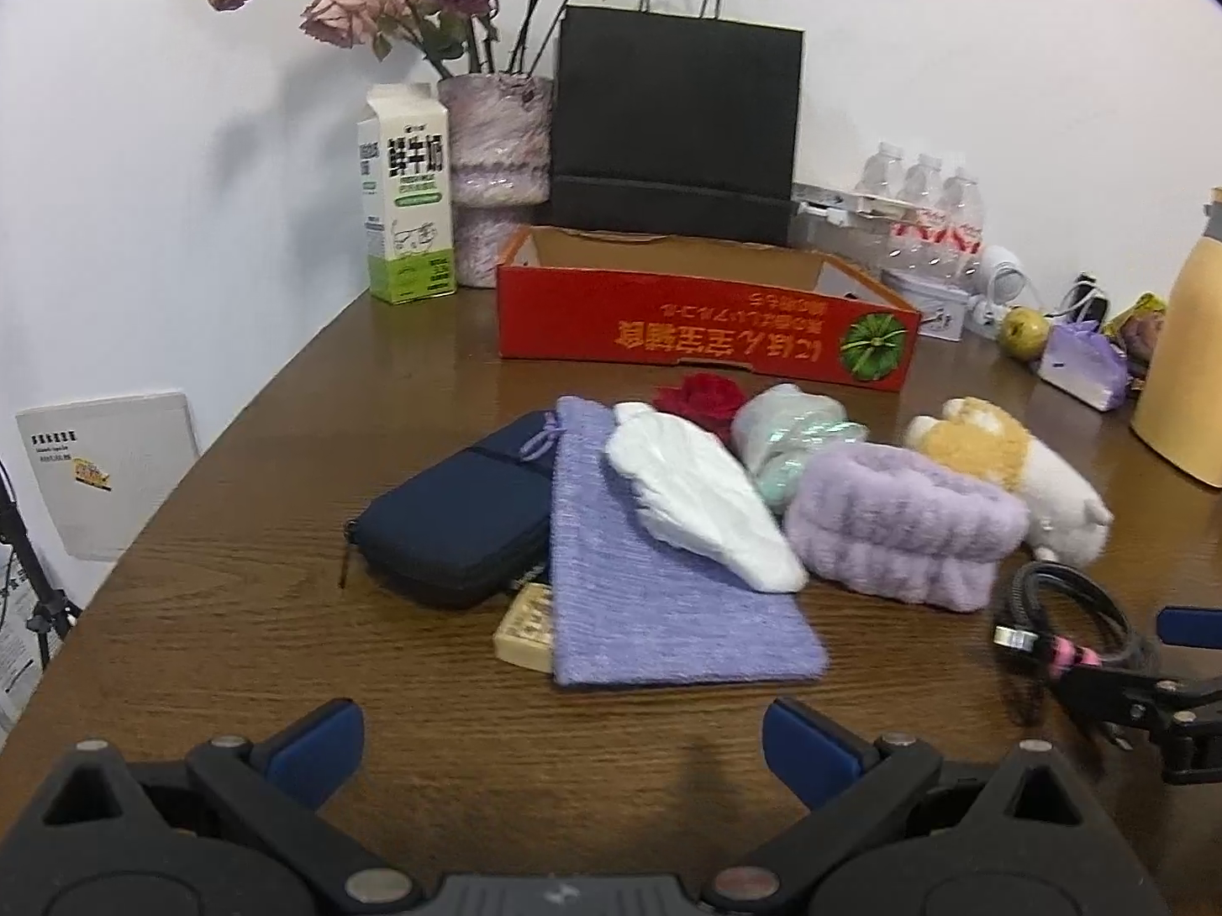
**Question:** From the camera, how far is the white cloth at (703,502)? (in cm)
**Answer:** Estimated at 24.6 centimetres.

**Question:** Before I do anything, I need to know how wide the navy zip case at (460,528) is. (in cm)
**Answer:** Around 7.9 centimetres across.

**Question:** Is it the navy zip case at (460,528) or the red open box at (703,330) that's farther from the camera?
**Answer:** The red open box, I'd say.

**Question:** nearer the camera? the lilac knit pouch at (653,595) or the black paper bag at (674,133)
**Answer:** The lilac knit pouch, by the look of it.

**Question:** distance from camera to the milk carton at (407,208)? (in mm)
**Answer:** It's about 536 millimetres away.

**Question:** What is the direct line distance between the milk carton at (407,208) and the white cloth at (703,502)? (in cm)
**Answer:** approx 47.5 centimetres

